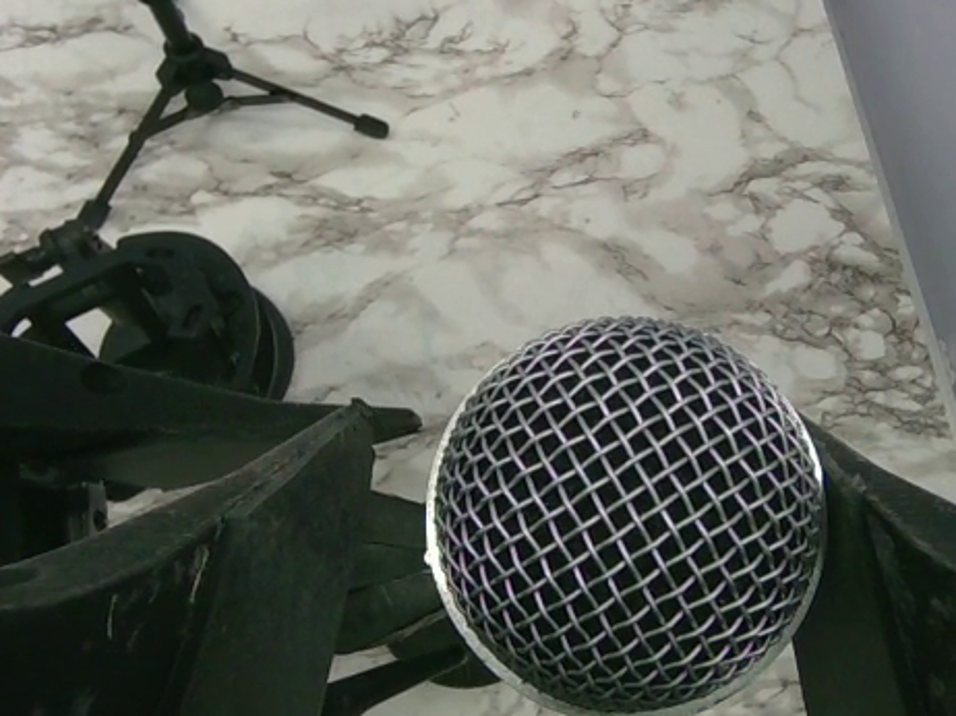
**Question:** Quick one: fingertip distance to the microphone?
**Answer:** around 4.7cm

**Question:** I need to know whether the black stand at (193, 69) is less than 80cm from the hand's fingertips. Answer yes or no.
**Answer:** yes

